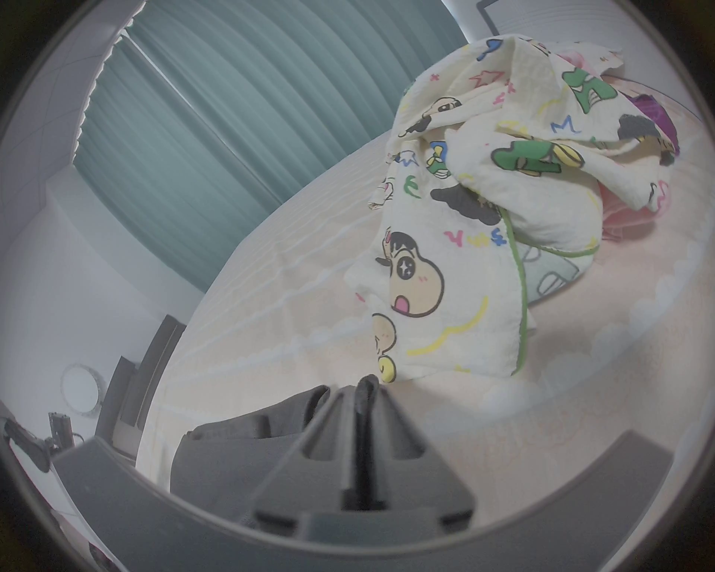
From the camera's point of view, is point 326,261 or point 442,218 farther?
point 326,261

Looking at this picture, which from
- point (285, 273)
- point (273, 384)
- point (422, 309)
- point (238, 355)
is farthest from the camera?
point (285, 273)

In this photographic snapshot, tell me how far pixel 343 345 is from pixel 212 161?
167.8 cm

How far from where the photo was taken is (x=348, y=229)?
0.256 m

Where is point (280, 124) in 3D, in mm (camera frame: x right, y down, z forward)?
(-487, -1036, 957)

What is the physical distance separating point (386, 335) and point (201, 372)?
0.378m

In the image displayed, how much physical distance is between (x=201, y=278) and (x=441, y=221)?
2.546 m

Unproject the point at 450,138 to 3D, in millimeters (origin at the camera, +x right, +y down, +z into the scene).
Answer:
(65, -103, 106)

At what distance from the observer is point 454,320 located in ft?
0.252

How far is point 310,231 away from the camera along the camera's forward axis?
35.0 centimetres

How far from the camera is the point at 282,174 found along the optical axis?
119.7 cm

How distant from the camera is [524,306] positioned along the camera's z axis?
0.062m

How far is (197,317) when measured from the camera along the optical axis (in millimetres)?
619

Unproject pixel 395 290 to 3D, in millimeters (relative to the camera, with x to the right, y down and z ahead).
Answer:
(19, 2, 96)

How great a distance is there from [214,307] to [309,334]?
0.509 m

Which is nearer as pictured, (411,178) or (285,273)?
(411,178)

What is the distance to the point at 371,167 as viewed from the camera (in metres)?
0.413

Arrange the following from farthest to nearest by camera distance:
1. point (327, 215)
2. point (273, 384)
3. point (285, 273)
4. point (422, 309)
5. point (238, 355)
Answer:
point (327, 215) > point (285, 273) > point (238, 355) > point (273, 384) > point (422, 309)

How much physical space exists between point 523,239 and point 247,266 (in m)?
0.607

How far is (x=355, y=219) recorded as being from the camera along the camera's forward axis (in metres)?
0.265

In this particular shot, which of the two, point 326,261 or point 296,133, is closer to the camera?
point 326,261

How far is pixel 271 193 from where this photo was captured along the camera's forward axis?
1290 millimetres

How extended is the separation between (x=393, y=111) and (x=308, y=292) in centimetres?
134.2
